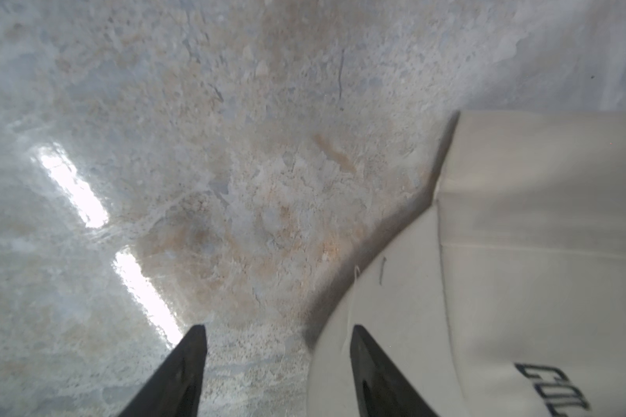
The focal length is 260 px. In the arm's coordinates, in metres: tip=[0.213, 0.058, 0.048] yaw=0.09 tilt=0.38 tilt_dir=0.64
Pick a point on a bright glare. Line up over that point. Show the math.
Bright glare: pixel (56, 161)
Where the gripper would land: (254, 275)
Offset right in the image ≈ -0.070 m
Offset up in the image ≈ 0.058 m
Image right, in the arm's axes = (cos(yaw), sin(yaw)) = (cos(0.09), sin(0.09)) = (0.996, 0.090)
Image up, in the arm's axes = (-sin(yaw), cos(yaw)) = (-0.090, 0.996)
Move = offset right × image right + offset up × image up = -0.070 × (0.996, 0.090) + 0.058 × (-0.090, 0.996) = (-0.075, 0.051) m
New position = tip + move = (0.213, 0.058) + (-0.075, 0.051) = (0.138, 0.109) m
Distance to move = √((-0.075)² + 0.051²) = 0.091 m
Lined up before moving (within 0.02 m)? 0.091 ≥ 0.02, so no
